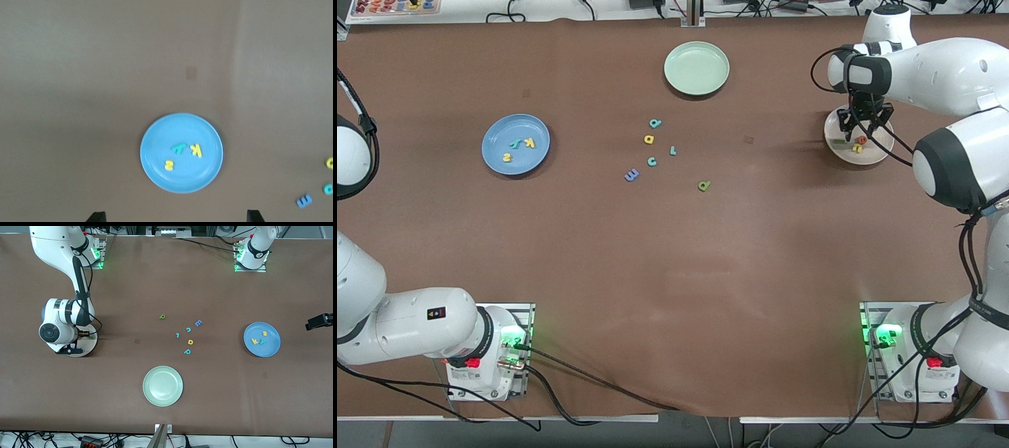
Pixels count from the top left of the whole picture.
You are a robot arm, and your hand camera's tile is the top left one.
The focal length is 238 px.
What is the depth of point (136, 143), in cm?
58.4
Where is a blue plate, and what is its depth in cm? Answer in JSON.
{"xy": [197, 129], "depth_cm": 57.4}
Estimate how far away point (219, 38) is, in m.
0.54
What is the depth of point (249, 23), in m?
0.54
